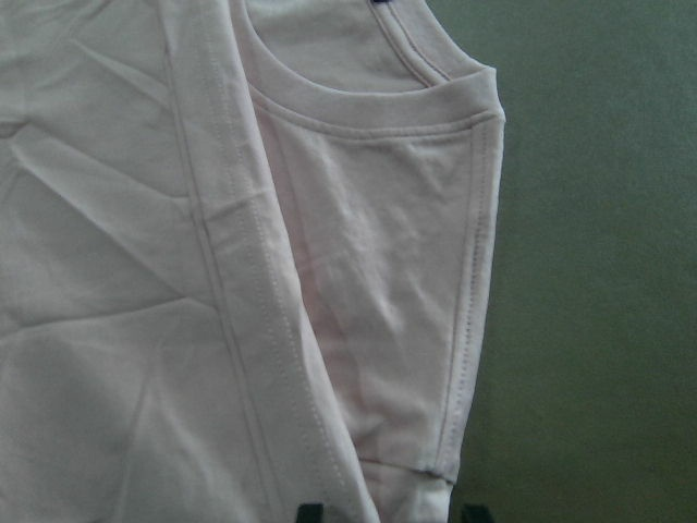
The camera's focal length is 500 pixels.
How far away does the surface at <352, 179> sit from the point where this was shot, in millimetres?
Approximately 194 mm.
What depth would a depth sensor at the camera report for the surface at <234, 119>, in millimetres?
Approximately 206 mm.
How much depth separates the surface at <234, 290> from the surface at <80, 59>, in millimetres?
Approximately 38 mm.
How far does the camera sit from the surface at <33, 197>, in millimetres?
Approximately 199 mm.
